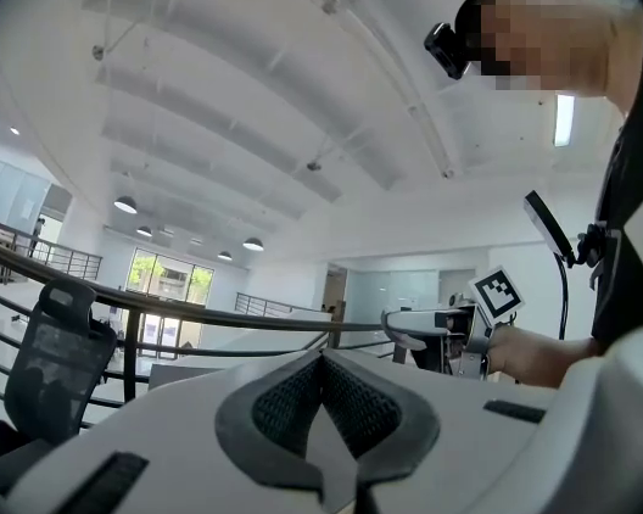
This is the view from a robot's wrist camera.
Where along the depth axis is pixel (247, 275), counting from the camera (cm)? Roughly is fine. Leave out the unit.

727

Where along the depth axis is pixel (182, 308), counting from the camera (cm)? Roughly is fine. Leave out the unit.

77

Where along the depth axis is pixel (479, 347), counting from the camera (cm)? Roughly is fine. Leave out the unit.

17

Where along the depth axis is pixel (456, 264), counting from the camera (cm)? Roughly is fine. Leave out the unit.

397

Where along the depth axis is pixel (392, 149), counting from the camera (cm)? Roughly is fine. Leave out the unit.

276

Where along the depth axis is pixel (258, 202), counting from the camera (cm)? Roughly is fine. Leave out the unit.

492

